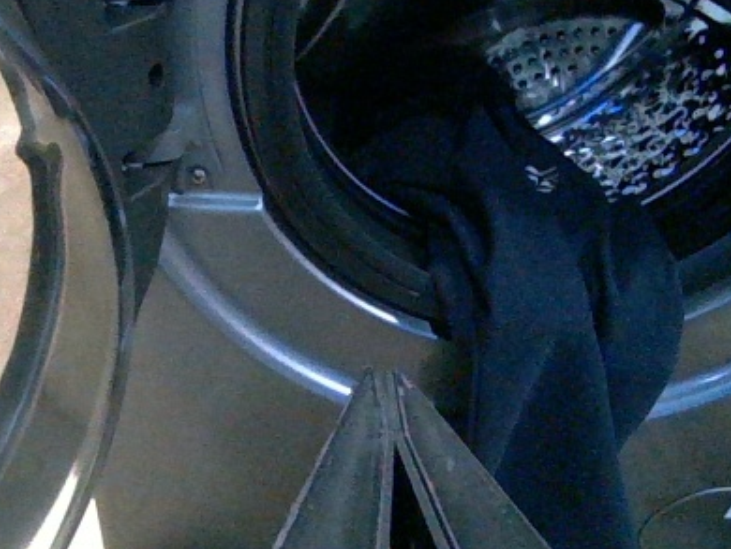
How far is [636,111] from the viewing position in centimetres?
69.0

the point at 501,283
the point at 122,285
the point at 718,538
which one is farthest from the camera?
the point at 718,538

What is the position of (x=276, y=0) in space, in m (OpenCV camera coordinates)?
(-0.045, -0.139, 0.374)

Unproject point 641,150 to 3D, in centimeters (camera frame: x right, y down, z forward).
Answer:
(22.8, -10.3, 63.9)

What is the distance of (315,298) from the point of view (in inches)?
19.53

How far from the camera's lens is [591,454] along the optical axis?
0.512 m

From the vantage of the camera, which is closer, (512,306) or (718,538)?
(512,306)

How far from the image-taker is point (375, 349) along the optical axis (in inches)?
20.76

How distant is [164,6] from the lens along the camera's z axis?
1.154ft

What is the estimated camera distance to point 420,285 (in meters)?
0.518

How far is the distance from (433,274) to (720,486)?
31.3cm

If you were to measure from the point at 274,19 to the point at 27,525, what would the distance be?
0.872ft

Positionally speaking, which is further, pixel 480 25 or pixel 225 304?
pixel 480 25

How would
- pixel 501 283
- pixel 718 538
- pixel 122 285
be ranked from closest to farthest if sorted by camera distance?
pixel 122 285
pixel 501 283
pixel 718 538

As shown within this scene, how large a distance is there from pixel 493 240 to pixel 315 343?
0.456 feet

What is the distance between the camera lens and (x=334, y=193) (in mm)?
478

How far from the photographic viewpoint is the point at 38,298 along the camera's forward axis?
301mm

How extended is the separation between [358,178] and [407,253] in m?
0.069

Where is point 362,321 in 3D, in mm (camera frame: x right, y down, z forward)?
(-3, 31, 511)

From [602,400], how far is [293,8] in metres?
0.313

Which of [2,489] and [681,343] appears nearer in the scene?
[2,489]

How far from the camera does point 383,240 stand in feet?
1.670

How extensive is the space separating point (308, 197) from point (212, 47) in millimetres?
114
